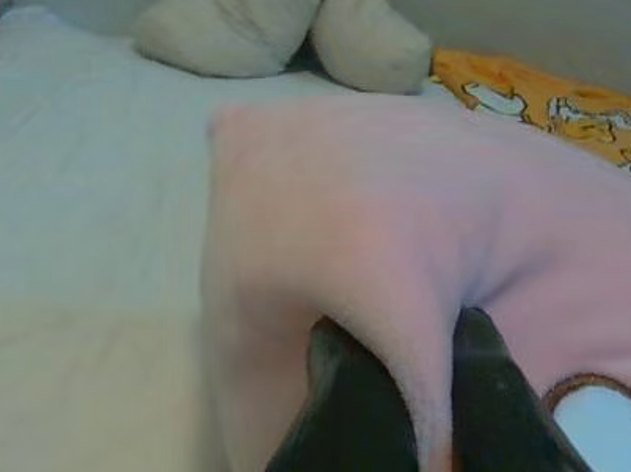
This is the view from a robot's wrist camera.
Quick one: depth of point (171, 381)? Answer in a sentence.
The picture puts point (171, 381) at a depth of 41.3 centimeters.

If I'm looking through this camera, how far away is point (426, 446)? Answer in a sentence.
The camera sees point (426, 446) at a depth of 6.4 centimeters.

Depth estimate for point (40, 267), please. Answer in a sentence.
Point (40, 267) appears at a camera distance of 50.2 centimeters.

